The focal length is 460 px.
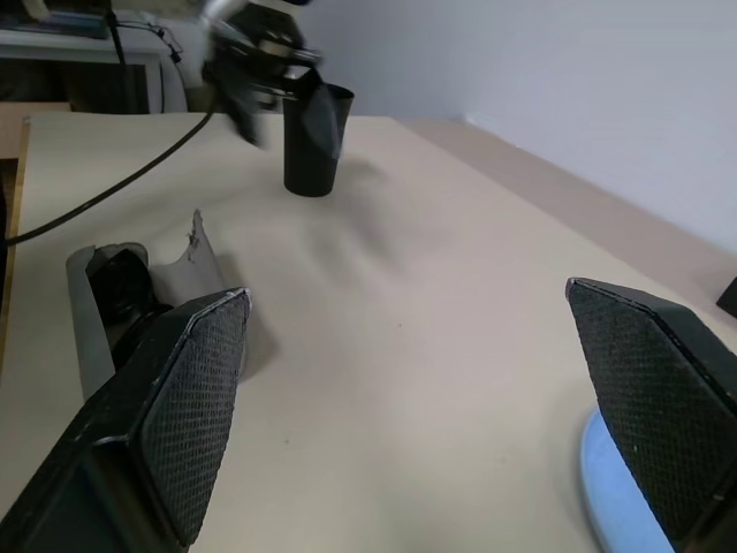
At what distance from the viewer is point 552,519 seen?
0.249 meters

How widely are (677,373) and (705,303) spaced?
1.712ft

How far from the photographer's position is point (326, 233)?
0.474 metres

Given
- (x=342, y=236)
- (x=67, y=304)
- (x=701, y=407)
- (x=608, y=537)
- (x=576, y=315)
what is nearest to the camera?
(x=701, y=407)

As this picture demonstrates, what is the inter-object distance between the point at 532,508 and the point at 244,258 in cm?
29.9

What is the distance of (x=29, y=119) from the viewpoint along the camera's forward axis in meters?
0.619

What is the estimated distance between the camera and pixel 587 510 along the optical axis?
0.256m

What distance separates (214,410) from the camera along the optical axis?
7.8 centimetres

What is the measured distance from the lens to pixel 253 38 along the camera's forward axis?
0.315m

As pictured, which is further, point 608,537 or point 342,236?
point 342,236

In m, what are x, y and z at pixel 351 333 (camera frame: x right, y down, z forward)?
(-0.009, 0.045, 0.354)

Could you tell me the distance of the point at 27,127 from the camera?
0.594 m

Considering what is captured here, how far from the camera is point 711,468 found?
0.197 feet

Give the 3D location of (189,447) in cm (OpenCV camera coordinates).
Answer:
(-2.6, 2.6, 6.8)

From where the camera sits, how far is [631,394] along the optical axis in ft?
0.253

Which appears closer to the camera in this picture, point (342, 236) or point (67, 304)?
point (67, 304)

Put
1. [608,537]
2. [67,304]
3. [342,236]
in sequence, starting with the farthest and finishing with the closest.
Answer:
[342,236]
[67,304]
[608,537]

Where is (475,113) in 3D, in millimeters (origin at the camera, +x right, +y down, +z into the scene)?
(226, -329, 905)

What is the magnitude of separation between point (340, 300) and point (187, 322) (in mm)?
311

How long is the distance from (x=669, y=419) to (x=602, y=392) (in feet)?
0.063

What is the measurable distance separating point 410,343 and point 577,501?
0.495 feet

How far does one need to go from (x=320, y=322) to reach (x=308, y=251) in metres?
0.102

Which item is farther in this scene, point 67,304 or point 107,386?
point 67,304
